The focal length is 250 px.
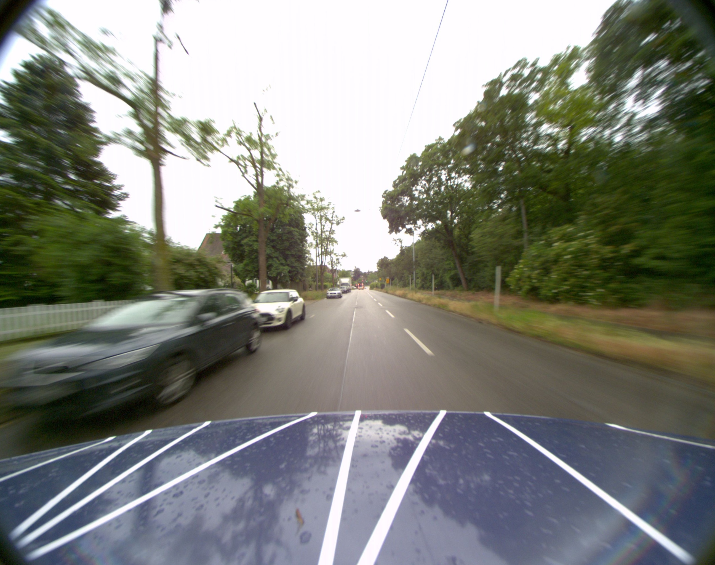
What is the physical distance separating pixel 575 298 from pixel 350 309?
1194 cm

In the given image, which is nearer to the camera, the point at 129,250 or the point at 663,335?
the point at 663,335

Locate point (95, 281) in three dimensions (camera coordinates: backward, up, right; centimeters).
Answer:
(-882, 15, -924)

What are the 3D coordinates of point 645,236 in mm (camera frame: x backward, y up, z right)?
(-10463, 2032, 11946)

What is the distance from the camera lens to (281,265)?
30184 millimetres

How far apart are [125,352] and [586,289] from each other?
17990mm

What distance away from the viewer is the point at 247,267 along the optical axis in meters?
29.5

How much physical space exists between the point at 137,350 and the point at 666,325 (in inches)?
509

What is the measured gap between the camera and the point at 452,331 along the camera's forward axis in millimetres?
8513

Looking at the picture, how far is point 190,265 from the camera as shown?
13649mm

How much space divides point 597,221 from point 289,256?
28357mm

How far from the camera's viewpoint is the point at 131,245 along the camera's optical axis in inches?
383

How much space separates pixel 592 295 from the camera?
460 inches

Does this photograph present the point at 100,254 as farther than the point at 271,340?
Yes

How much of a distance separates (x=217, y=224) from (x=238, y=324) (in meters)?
12.4

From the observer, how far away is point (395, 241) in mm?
70622

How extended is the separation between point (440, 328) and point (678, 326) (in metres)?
6.59

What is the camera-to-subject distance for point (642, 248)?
10.6 metres

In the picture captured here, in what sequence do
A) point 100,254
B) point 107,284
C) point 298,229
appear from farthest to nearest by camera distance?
1. point 298,229
2. point 107,284
3. point 100,254

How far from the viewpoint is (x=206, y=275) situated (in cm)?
1425

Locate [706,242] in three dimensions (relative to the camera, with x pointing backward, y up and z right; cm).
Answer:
(-848, 146, 1173)

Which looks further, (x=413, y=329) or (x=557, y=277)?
(x=557, y=277)

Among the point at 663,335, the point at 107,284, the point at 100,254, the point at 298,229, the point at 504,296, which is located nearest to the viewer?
the point at 663,335
